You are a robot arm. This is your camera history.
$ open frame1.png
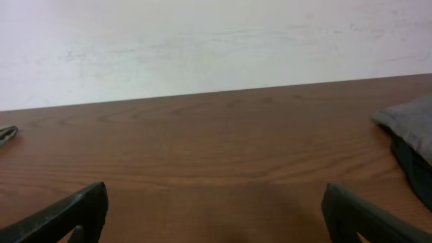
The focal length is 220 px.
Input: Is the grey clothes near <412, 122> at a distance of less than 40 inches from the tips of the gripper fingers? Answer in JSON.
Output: {"estimate": true}
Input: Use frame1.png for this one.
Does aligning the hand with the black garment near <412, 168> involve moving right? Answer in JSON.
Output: {"estimate": true}
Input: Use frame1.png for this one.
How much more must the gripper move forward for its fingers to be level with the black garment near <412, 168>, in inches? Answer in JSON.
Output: {"estimate_in": 6.7}
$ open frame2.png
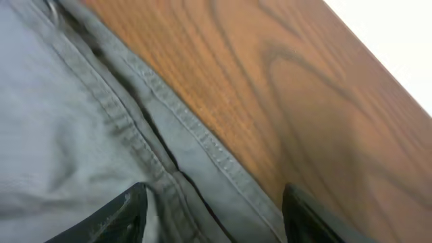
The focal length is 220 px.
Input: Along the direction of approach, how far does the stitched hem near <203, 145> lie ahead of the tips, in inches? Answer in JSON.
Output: {"estimate_in": 2.0}
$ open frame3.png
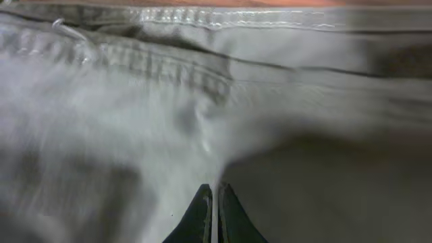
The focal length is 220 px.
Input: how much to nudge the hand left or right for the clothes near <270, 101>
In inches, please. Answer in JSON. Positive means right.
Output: {"right_in": 1.3}
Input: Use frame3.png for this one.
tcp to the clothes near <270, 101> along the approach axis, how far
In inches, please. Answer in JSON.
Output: {"estimate_in": 1.9}
